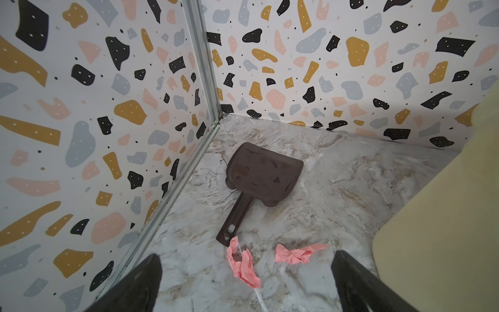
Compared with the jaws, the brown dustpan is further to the right in the image.
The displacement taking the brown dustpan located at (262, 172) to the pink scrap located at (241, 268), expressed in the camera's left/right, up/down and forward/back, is 4.5 cm to the left, 13.9 cm down and 12.5 cm back.
